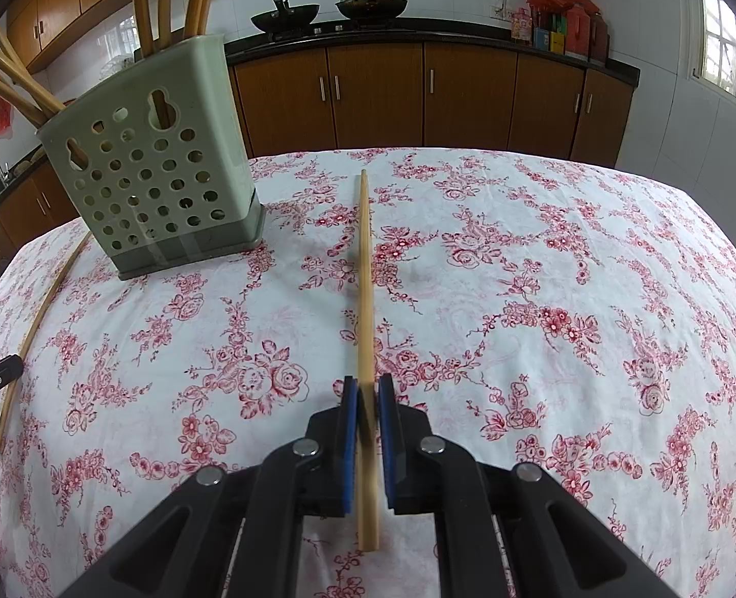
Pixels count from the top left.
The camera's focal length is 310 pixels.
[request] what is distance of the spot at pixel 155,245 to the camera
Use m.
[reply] 0.182 m
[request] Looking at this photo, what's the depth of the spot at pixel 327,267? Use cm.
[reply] 18.4 cm
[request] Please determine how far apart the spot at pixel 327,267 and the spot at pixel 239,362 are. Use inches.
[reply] 3.0 in
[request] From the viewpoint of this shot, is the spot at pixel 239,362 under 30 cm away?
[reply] Yes
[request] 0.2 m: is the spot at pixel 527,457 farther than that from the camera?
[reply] No
